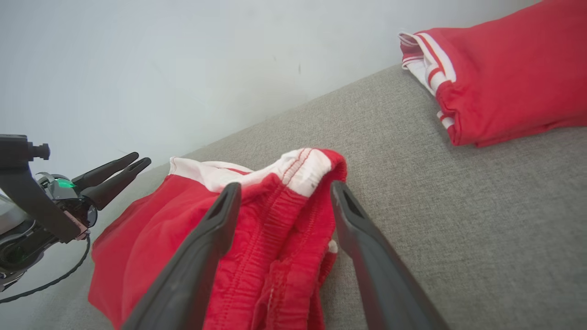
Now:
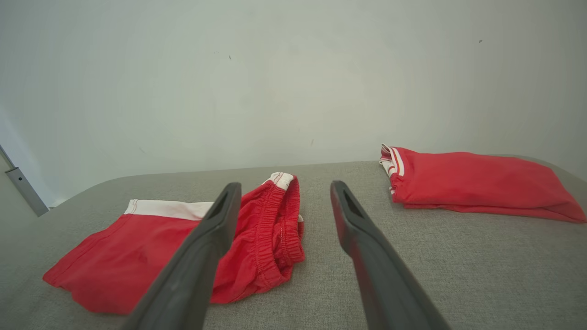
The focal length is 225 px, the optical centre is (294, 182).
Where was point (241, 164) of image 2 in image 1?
[224, 130]
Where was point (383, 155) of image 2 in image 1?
[406, 51]
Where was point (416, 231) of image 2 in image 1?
[519, 199]
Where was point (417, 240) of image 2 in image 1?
[527, 224]
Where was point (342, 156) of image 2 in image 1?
[345, 75]
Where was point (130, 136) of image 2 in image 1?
[97, 141]
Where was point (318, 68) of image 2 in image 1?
out of view
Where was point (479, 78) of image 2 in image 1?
out of view
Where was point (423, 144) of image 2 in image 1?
[461, 14]
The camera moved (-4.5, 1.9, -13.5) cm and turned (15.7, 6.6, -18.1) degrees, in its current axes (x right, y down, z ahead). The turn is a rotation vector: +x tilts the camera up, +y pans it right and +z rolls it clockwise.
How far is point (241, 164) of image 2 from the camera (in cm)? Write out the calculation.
Same point in image 1: (224, 130)
Lens distortion: small
Without the rotation = (224, 130) rotated by (-15.7, -6.6, 18.1) degrees = (208, 168)
Parallax in x = 208 - 241 = -33 px
Pixels from centre = 208 - 294 = -86 px
Depth = (focal length * move right - pixels from centre * move ahead) / parallax = (225 * (-4.5) - (-86) * (-13.5)) / (-33) = (-1012.5 - 1161) / (-33) = -2173.5 / (-33) = 65.9 cm
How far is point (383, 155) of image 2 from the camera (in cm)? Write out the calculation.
Same point in image 1: (406, 51)
Lens distortion: small
Without the rotation = (406, 51) rotated by (-15.7, -6.6, 18.1) degrees = (388, 158)
Parallax in x = 388 - 383 = 5 px, too small to triangulate
Estimated depth: about 42.1 cm
